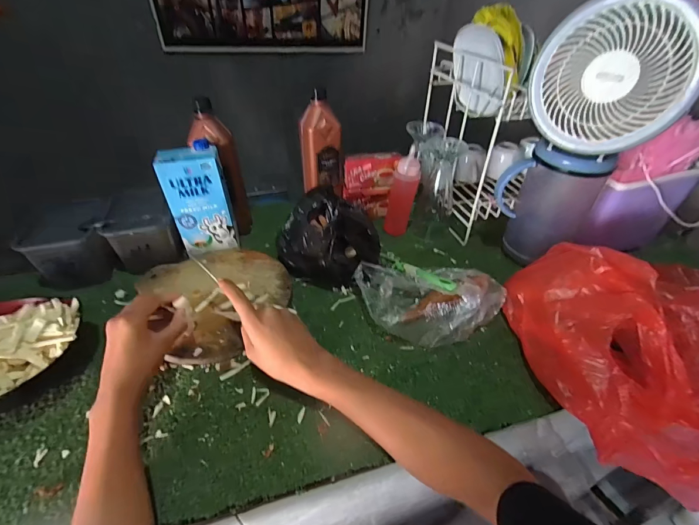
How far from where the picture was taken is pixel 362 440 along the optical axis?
0.397m

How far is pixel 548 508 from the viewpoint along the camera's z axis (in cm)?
29.2

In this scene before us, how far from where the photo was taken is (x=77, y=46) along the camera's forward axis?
4.651ft

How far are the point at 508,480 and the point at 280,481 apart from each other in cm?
23.2

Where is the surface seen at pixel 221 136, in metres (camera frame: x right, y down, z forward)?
(-0.226, -0.222, 0.601)

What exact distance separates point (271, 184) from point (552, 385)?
157.0 cm

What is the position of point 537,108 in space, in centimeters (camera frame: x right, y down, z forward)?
(28.2, -23.0, 51.1)

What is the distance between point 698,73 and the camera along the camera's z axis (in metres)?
0.416

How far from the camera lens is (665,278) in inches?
23.10

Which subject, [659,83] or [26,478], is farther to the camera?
[659,83]

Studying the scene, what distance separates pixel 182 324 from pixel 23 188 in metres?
1.734

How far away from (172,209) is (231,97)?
1.195 metres

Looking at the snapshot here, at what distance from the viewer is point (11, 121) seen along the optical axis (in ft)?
4.919

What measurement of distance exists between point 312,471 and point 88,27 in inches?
72.91

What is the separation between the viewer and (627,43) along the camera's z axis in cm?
42.7

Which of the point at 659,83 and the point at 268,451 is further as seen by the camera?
the point at 659,83

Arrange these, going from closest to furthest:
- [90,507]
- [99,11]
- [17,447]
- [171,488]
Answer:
[90,507] < [171,488] < [17,447] < [99,11]

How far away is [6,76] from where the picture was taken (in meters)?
1.405

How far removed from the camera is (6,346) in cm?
42.5

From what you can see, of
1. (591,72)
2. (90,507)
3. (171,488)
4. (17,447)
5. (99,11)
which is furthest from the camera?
(99,11)

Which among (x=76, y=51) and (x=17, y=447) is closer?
(x=17, y=447)

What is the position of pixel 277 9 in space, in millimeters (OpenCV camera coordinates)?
(-303, -1059, 1428)

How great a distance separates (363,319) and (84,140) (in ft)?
6.123
